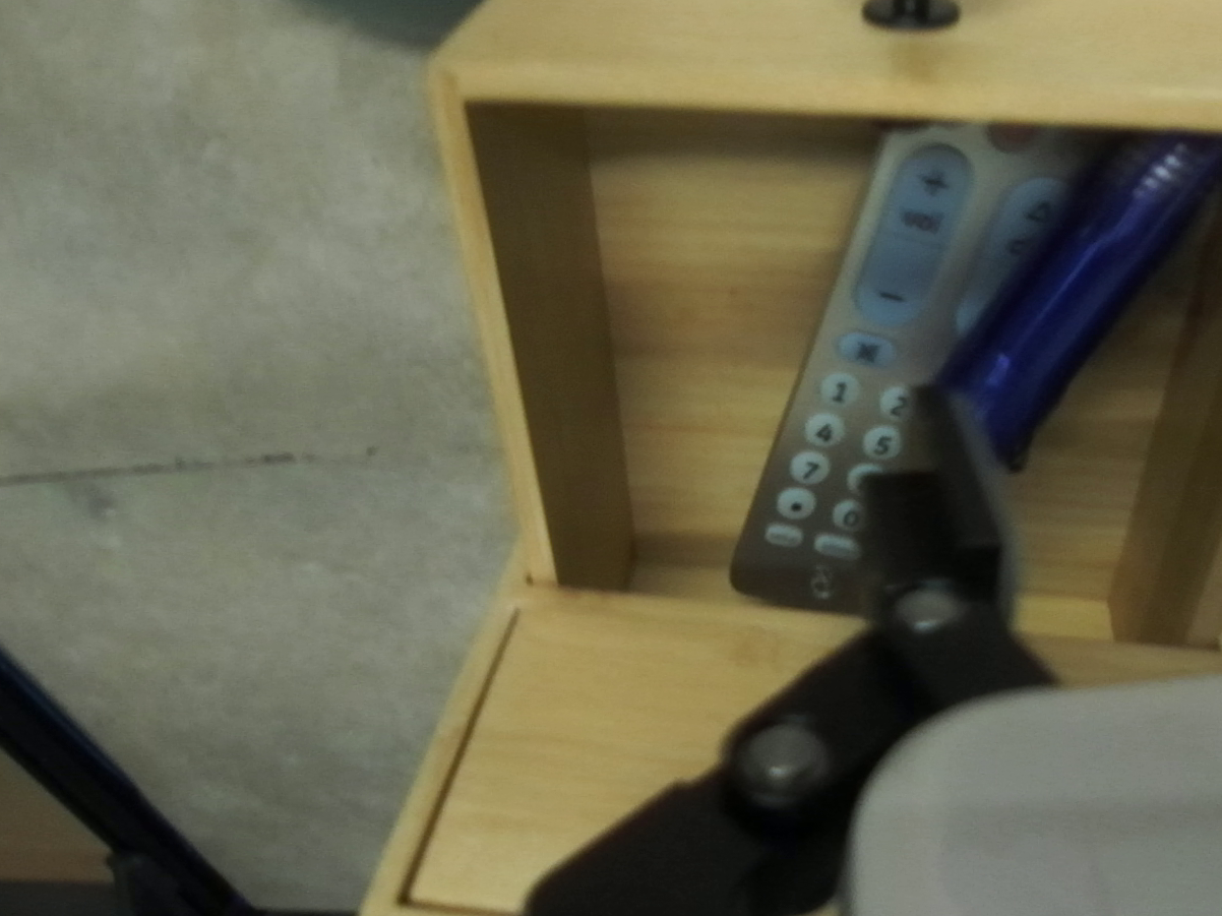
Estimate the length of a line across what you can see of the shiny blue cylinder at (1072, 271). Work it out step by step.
Real span ≈ 1.9 cm
Opposite edges: (1042, 250), (1125, 307)
Apparent span = sqrt((1125 - 1042)^2 + (307 - 250)^2) = 101 px
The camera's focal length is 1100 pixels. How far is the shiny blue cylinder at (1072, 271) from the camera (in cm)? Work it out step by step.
Depth = focal length * real span / apparent span = 1100 * 1.9 / 101 = 20.7 cm
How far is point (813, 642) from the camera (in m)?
0.238
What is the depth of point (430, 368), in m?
0.327
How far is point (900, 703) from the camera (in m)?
0.105
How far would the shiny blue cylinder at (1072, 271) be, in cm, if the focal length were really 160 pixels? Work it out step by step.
Depth = focal length * real span / apparent span = 160 * 1.9 / 101 = 3.0 cm
